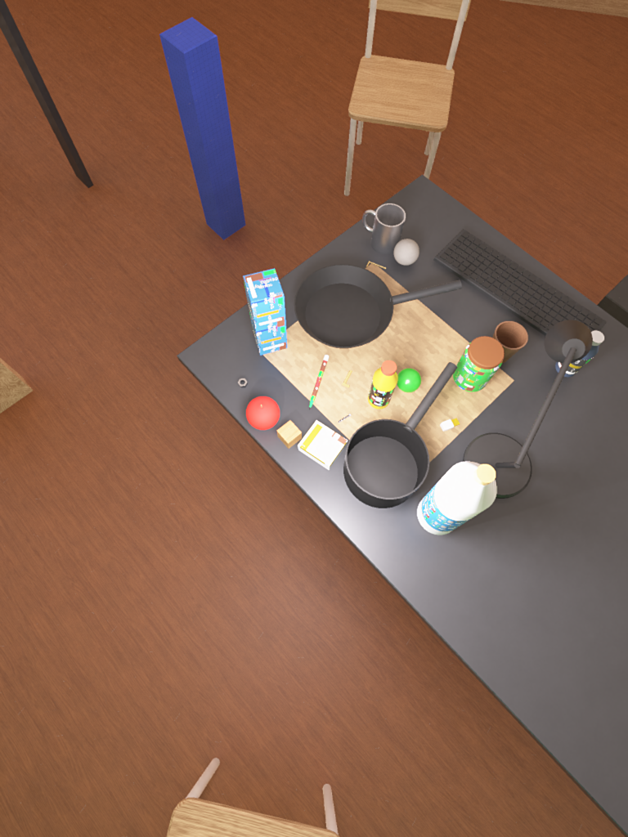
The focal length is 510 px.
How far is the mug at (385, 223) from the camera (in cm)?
125.7
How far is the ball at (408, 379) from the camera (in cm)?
116.9
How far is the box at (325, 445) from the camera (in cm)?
112.7
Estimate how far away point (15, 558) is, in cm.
194.0
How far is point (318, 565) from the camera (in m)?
1.946
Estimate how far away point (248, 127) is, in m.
2.836
